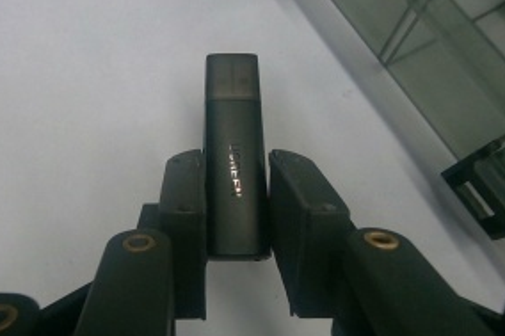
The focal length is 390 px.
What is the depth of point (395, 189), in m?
0.13
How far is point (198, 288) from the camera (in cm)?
8.0
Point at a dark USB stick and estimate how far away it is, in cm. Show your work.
Pixel: (233, 143)
Edge pixels: (205, 157), (264, 155)
Span in pixels = √((264 - 205)² + (157 - 155)²) = 59 px
Actual span ≈ 1.5 cm
Distance = focal length × actual span / span in pixels = 390 × 1.5 / 59 = 9.9 cm
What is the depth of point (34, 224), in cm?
13.4
